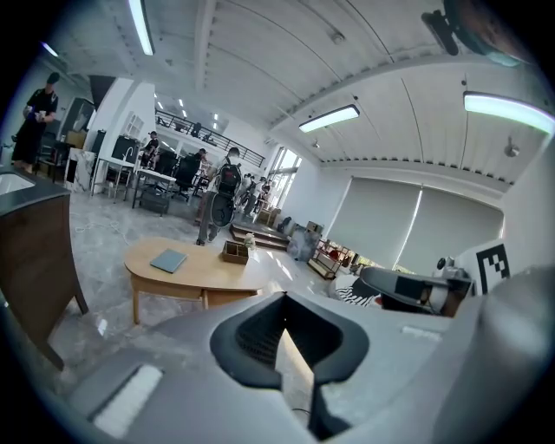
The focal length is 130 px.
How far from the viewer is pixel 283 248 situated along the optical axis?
3.325 metres

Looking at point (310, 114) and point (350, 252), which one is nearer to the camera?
point (310, 114)

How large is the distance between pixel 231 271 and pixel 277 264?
5.188 feet

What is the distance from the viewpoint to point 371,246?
92.95 inches

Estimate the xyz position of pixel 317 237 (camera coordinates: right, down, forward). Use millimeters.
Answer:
(837, 303, 3026)

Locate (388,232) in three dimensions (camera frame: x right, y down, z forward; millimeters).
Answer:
(2076, 165, 2157)

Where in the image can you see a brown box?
(234,251)

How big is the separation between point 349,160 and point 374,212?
4.756 feet

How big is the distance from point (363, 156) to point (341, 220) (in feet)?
5.253

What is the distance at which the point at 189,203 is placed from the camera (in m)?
2.775

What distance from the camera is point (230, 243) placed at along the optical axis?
103.5 cm

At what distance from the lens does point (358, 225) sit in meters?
2.670

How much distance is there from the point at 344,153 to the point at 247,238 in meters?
3.051

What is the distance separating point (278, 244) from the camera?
3316 millimetres

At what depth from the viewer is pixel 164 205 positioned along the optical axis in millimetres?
2139

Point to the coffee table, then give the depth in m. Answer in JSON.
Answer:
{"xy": [195, 273], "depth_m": 0.656}

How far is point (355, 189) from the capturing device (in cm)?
290.8

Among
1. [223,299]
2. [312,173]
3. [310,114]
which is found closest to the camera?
[223,299]

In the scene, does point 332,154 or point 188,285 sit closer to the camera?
point 188,285
